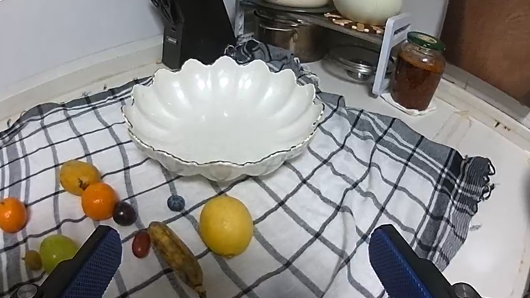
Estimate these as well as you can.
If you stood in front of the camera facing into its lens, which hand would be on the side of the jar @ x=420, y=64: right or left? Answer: Left
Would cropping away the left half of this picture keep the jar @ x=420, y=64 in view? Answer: Yes
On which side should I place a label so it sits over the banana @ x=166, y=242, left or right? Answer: Left
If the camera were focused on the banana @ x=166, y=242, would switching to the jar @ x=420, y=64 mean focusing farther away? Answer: Yes
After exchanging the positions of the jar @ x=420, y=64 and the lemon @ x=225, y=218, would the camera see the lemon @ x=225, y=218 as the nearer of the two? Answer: No
